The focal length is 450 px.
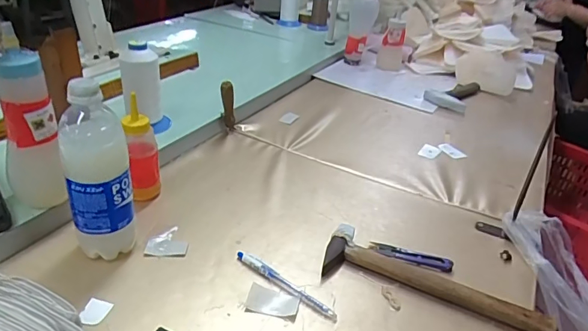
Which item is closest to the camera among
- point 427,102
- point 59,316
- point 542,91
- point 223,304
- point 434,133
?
point 59,316

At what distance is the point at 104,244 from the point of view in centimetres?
50.8

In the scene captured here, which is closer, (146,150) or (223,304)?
(223,304)

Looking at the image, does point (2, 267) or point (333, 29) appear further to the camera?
point (333, 29)

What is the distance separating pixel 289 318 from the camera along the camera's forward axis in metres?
0.462

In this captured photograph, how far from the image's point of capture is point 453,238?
611 mm

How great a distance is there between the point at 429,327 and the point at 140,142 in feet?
1.323

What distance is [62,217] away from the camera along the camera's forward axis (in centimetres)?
53.9

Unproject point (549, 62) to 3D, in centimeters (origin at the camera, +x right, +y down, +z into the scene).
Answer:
(82.5, -33.2, 145.0)

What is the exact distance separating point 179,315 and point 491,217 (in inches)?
17.65

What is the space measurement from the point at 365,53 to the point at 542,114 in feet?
1.507

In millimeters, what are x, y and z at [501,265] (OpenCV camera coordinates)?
(262, 126, 567)

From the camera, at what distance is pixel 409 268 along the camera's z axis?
530 mm

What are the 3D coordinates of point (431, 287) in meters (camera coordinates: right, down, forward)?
(0.154, 0.136, 0.502)

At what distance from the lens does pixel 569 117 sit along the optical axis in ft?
4.809

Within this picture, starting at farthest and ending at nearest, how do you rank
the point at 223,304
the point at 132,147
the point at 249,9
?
the point at 249,9 → the point at 132,147 → the point at 223,304

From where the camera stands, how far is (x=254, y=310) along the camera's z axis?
46.6cm

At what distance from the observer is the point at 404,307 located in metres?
0.489

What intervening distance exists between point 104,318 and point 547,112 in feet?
3.289

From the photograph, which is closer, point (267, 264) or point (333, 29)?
point (267, 264)

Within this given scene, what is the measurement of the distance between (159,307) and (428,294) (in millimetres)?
292

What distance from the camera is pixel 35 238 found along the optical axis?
0.523m

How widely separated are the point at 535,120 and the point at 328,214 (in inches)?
24.71
